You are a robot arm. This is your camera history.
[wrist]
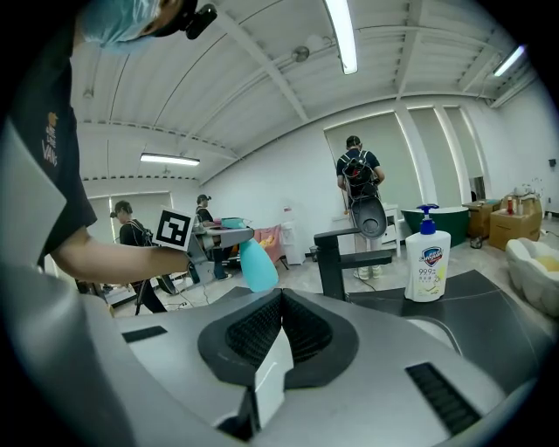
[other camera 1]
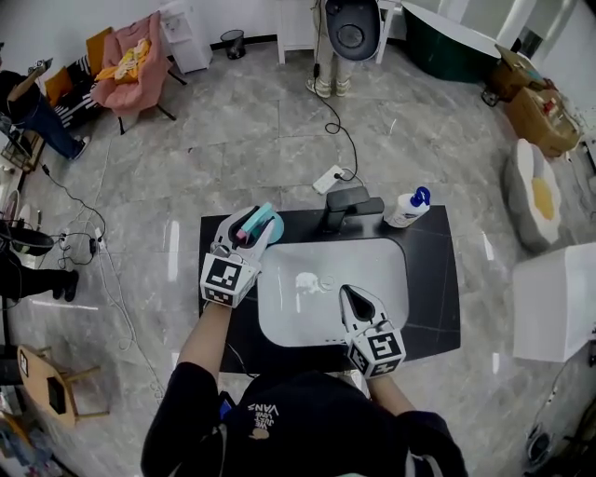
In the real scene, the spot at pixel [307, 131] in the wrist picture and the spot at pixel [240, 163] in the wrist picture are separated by 1.81m, point to point.
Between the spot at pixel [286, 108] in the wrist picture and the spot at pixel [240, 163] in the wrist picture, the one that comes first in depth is the spot at pixel [286, 108] in the wrist picture.
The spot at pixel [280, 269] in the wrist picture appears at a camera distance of 2.46m.
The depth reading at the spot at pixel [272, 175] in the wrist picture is 2.83m.
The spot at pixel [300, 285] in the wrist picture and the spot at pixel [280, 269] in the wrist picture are 0.73m apart.
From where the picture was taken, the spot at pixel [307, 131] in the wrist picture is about 2.35m away.
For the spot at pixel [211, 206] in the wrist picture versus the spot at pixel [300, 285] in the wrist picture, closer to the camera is the spot at pixel [300, 285] in the wrist picture.
